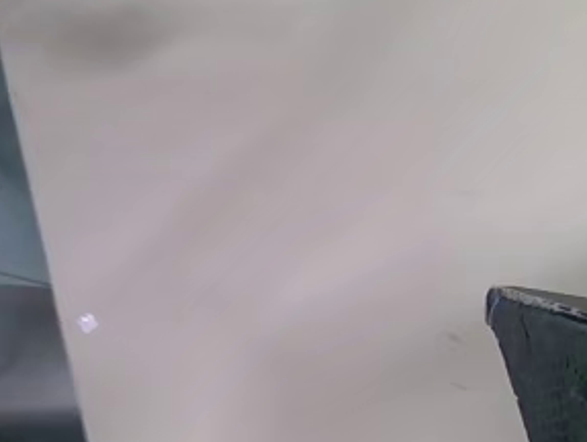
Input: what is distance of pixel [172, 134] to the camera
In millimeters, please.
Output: roughly 238 mm
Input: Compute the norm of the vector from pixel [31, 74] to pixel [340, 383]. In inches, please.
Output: roughly 7 in
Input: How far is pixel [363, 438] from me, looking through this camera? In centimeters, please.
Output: roughly 17 cm
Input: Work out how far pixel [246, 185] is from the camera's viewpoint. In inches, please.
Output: roughly 9 in
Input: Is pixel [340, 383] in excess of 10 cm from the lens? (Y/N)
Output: Y
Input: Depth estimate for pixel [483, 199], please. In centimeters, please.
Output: roughly 19 cm
